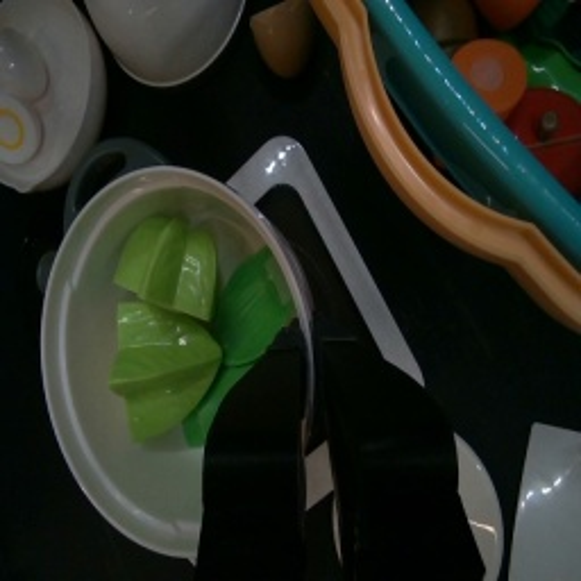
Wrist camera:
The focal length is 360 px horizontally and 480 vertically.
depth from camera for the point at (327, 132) It's about 27.2 cm away.
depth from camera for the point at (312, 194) It's about 25.0 cm away.
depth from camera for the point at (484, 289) It's about 24.0 cm away.
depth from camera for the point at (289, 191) It's about 25.5 cm away.
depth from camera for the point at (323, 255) It's about 24.6 cm away.
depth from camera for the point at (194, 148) It's about 29.7 cm away.
